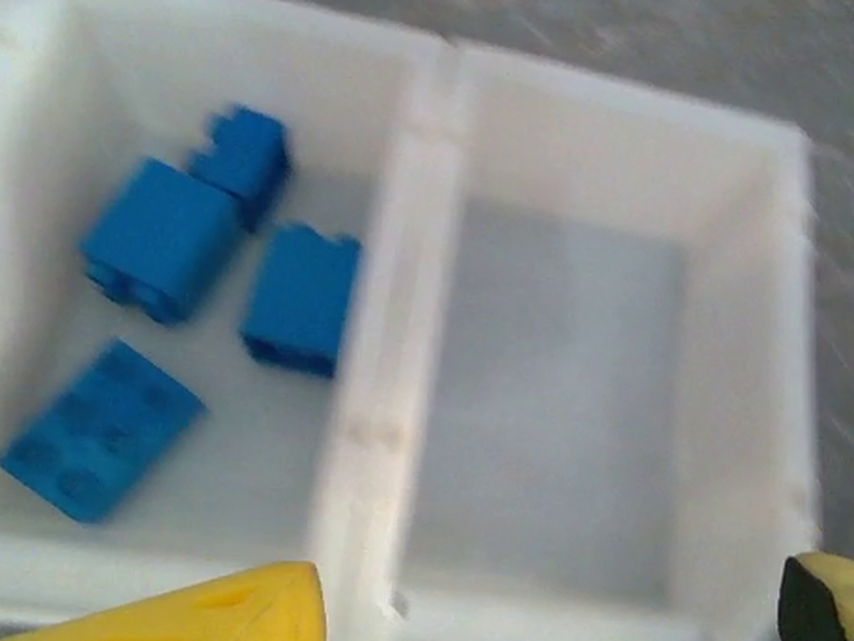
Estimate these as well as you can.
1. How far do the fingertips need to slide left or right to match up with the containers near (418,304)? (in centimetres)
Left by 3.4 cm
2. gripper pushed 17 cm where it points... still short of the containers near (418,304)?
No
